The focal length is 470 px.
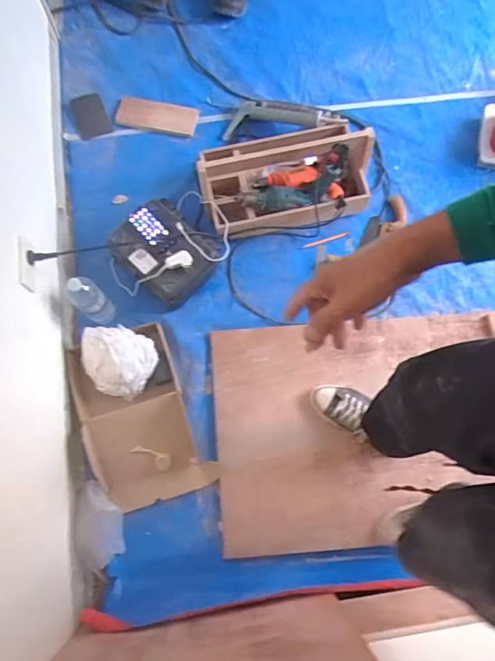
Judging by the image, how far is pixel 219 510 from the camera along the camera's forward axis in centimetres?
121.0

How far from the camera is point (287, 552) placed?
1.180 meters

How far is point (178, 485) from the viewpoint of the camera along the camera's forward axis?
1.213 metres

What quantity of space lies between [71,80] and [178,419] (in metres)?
1.117

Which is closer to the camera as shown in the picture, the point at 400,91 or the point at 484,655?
the point at 484,655

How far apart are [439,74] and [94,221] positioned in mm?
1247

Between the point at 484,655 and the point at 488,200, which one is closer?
the point at 488,200

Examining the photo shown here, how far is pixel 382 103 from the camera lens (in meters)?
1.545

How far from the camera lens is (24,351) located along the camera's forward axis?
1.209 m

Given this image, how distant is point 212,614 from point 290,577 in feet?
0.717

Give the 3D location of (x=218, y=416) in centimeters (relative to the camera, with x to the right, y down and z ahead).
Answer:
(-8.0, 23.4, 126.5)

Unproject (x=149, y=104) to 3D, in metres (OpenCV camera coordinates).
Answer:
(-0.313, -0.722, 1.487)

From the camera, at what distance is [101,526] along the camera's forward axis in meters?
1.151

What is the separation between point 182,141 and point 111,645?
1368mm

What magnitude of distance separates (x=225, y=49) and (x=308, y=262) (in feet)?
2.669

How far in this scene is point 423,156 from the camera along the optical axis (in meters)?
1.456

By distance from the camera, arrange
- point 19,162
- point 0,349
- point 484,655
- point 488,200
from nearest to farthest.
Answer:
point 488,200 < point 484,655 < point 0,349 < point 19,162

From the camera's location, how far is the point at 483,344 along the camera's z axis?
65.7 centimetres

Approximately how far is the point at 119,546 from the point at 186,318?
0.617 metres

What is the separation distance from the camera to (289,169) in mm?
1381

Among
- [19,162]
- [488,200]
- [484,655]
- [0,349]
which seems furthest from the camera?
[19,162]

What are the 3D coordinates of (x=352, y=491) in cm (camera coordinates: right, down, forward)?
(27.5, 42.0, 122.0)

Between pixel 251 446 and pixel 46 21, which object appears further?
pixel 46 21
